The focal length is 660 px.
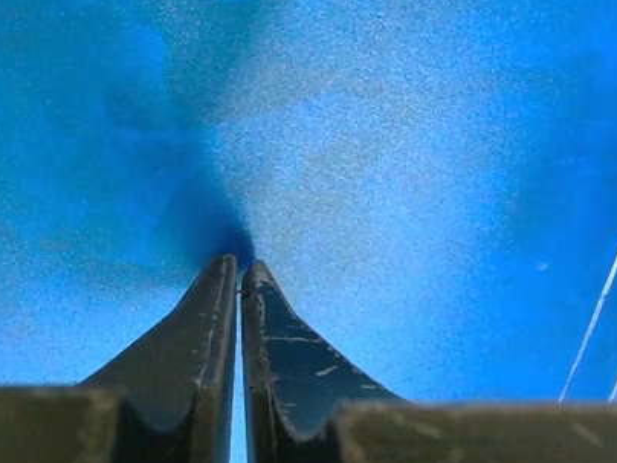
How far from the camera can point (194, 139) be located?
0.136m

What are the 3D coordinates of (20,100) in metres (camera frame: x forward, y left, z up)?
(0.122, 0.056, 0.026)

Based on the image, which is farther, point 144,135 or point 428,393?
point 428,393

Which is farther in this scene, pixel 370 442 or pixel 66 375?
pixel 66 375

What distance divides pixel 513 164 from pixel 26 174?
0.110 meters

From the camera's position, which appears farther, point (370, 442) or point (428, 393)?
point (428, 393)

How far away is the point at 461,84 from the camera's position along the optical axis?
14.7 cm

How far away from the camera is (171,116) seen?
0.132 meters

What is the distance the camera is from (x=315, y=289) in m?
0.163

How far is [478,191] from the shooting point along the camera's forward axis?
16.2 centimetres

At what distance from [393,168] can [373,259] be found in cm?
2.4

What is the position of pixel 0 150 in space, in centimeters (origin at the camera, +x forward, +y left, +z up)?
(12.6, 6.2, 1.6)

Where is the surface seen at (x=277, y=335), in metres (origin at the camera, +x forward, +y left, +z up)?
(0.099, 0.005, -0.015)

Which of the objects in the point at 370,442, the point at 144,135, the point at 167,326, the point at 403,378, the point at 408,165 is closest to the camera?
the point at 370,442

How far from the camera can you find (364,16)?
13.3cm

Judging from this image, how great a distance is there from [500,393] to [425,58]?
10.4 cm

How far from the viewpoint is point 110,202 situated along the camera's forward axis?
0.451 ft

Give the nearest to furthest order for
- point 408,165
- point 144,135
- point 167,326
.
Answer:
point 167,326, point 144,135, point 408,165

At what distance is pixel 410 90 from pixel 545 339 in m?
0.088

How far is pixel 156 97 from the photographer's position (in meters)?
0.129

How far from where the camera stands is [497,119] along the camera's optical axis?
15.4cm

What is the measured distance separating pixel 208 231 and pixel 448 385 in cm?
8.6

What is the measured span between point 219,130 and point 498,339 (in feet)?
0.326
